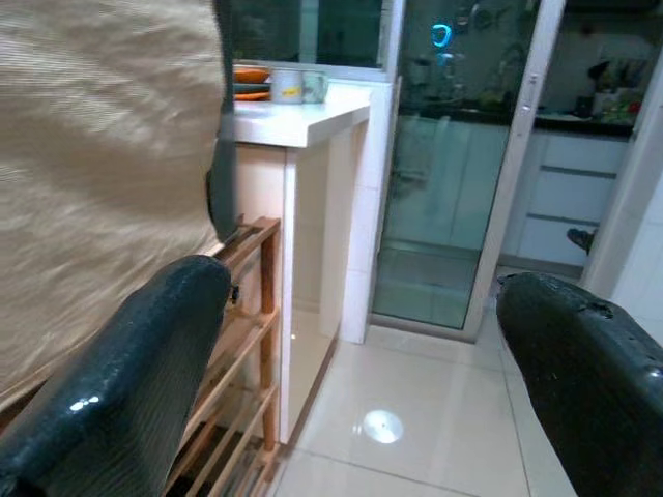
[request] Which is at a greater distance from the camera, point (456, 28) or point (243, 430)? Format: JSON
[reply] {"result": "point (456, 28)"}
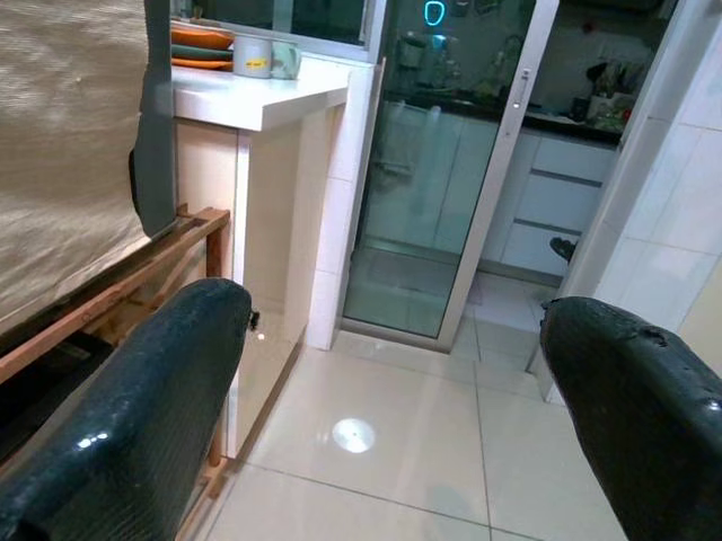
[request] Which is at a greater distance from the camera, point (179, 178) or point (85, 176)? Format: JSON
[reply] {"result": "point (179, 178)"}
